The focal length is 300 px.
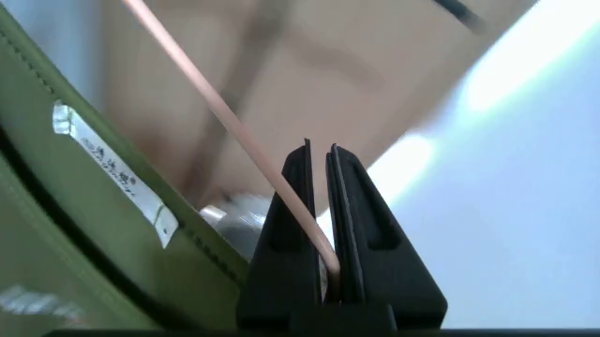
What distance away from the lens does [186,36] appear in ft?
2.54

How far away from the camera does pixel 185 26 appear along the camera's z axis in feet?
2.48
